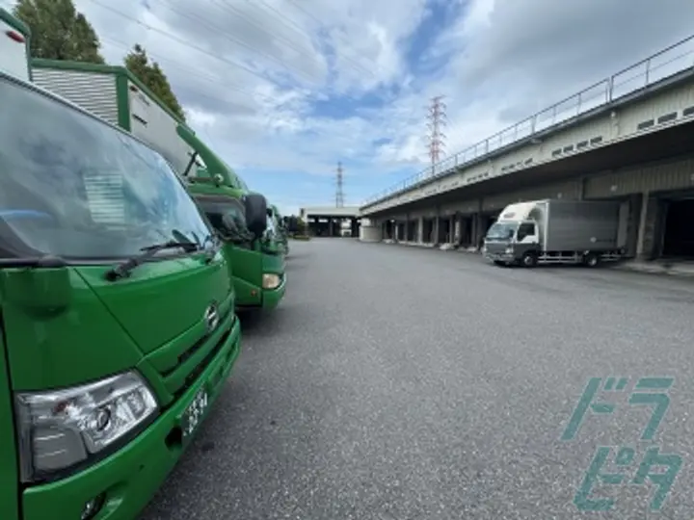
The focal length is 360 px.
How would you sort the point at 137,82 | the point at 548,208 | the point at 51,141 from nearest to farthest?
the point at 51,141
the point at 137,82
the point at 548,208

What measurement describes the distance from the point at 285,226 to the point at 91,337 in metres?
18.1

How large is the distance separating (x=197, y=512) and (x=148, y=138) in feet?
15.9

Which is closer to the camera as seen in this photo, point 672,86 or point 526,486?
point 526,486

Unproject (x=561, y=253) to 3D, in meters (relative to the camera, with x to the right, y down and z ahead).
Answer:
(10.21, -0.30, 17.30)

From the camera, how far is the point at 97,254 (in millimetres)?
1562

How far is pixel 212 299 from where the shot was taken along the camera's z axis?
7.93 feet

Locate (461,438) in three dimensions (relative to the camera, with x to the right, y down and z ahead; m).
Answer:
(0.87, 1.35, 2.75)

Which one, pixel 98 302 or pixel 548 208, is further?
pixel 548 208

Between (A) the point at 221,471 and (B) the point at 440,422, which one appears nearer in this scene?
(A) the point at 221,471

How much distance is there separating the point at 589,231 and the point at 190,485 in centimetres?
1990

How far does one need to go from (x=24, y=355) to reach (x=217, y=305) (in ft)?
4.60

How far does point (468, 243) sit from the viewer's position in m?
35.8

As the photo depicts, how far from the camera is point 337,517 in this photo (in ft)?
6.45

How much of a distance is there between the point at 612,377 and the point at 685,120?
37.4 ft

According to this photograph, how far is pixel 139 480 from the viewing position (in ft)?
4.73

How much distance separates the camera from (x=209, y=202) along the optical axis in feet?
16.6

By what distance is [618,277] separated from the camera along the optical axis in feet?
44.4

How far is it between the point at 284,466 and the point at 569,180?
77.0ft

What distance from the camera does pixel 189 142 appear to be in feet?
19.6

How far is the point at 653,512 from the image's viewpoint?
202cm

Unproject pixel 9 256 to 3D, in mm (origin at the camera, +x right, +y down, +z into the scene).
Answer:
(-1061, -11, 1141)

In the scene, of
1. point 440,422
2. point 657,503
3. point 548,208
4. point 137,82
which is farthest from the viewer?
point 548,208
